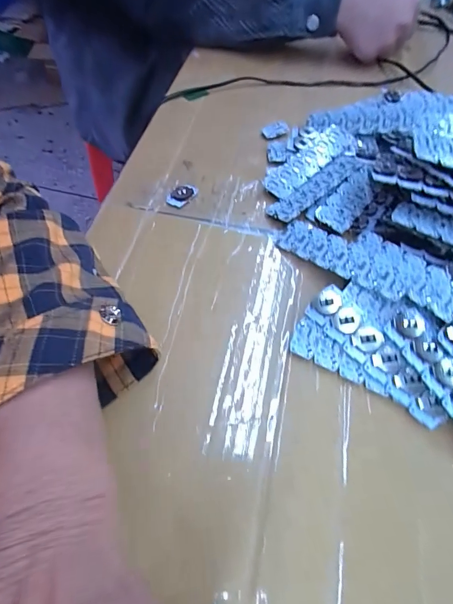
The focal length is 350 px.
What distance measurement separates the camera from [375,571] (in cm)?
19.5

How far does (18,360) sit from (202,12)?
1.621 ft

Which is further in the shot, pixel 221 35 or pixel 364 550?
pixel 221 35

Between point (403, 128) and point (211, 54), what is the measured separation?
0.288 metres

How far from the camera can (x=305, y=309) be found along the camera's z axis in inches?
10.17

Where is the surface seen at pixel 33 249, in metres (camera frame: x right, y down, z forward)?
(-0.124, -0.034, 0.218)

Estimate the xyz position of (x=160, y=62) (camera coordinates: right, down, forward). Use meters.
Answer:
(-0.122, -0.441, 0.609)

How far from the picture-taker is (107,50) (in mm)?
643

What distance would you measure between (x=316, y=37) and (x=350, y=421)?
463mm

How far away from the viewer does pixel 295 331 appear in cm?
25.5

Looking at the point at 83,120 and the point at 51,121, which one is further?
the point at 51,121

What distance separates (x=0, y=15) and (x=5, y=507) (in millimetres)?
2156

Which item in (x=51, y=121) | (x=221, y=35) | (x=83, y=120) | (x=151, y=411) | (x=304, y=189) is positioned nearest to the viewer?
(x=151, y=411)

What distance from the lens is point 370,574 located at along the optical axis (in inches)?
7.64

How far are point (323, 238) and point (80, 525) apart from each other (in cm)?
24.3

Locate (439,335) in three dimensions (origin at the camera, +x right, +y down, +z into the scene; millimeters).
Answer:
(139, 21, 232)

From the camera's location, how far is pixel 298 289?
0.277 metres

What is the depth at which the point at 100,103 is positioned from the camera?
75.7cm

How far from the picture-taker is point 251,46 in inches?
17.65

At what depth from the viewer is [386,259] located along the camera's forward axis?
26.1cm

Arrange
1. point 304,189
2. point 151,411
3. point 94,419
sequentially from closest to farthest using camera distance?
point 94,419, point 151,411, point 304,189

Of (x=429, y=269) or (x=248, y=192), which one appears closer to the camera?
(x=429, y=269)

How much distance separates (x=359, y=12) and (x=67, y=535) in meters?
0.542
